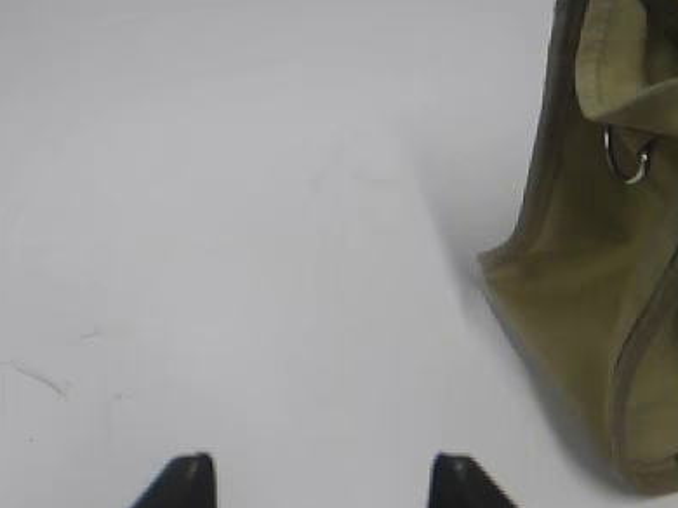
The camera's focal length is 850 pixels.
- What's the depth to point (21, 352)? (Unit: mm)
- Around 462 millimeters.
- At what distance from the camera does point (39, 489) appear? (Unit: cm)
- It's about 40.3 centimeters away.
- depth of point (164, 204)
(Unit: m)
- Around 0.547 meters.
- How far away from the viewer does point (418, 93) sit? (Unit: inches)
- Somewhere near 24.9 inches.
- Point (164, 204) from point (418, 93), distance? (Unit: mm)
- Just about 208 millimeters.
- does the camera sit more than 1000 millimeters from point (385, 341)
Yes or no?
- No.
